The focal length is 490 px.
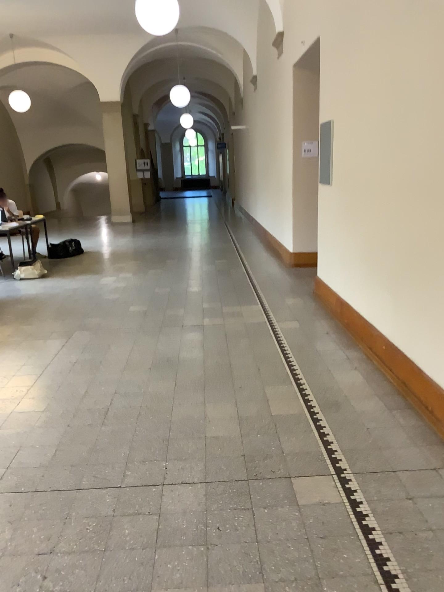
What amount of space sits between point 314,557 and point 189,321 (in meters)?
3.05

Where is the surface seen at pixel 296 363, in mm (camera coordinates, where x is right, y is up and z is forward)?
(562, -552, 3693)

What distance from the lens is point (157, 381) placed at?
3.46 metres

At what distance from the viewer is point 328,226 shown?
499cm

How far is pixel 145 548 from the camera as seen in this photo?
6.35 feet

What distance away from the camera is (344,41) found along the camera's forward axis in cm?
411

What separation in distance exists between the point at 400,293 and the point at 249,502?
68.6 inches

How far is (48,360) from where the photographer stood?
3.89 meters

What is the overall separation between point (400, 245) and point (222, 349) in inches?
64.3

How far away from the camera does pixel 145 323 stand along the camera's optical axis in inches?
186

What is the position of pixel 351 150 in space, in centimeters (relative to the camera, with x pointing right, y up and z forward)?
(108, 115, 408)

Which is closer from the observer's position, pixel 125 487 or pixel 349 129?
pixel 125 487

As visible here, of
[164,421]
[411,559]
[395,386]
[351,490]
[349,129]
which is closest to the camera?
[411,559]

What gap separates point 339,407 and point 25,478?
70.5 inches

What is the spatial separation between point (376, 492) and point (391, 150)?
6.98ft

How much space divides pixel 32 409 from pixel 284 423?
5.18ft

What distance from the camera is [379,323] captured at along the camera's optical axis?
367cm

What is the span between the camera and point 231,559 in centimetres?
186

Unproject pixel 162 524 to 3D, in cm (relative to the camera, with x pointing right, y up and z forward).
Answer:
(-25, -98, 206)

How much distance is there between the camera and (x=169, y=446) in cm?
264

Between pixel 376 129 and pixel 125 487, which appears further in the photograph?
pixel 376 129

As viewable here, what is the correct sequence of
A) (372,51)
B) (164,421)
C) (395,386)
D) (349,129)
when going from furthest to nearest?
(349,129) > (372,51) > (395,386) > (164,421)
